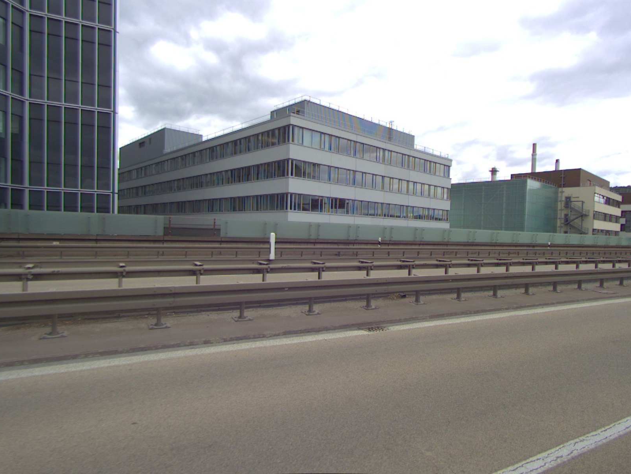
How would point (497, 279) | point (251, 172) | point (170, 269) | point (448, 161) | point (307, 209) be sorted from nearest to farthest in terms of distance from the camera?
point (170, 269)
point (497, 279)
point (307, 209)
point (251, 172)
point (448, 161)

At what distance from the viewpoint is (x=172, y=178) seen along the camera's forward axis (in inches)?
2677

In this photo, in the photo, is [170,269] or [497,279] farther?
[497,279]

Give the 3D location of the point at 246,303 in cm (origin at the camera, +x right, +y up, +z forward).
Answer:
(-132, -122, 744)

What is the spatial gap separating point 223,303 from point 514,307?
20.5ft

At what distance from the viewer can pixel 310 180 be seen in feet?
150

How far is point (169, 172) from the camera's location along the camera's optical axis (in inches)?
2692

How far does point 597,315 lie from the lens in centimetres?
781

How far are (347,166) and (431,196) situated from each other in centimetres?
2029

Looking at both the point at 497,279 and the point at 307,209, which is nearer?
the point at 497,279

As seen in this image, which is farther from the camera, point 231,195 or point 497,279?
point 231,195

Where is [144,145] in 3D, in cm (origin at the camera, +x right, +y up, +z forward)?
(-3436, 1776, 7959)

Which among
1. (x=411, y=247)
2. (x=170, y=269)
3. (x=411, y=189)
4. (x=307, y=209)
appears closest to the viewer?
(x=170, y=269)

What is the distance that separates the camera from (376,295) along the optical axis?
8925mm

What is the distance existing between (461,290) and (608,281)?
6882 mm

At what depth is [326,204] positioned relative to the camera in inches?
1887

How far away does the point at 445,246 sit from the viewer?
94.8 ft

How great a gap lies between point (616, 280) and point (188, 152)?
60.0 m

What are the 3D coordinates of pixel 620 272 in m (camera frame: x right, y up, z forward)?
(9.97, -1.11, 12.38)

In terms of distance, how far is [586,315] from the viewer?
7851 millimetres

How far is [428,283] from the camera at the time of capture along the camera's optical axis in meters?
8.24

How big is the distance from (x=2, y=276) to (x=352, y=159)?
46.3m

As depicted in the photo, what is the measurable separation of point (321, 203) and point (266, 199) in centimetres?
713
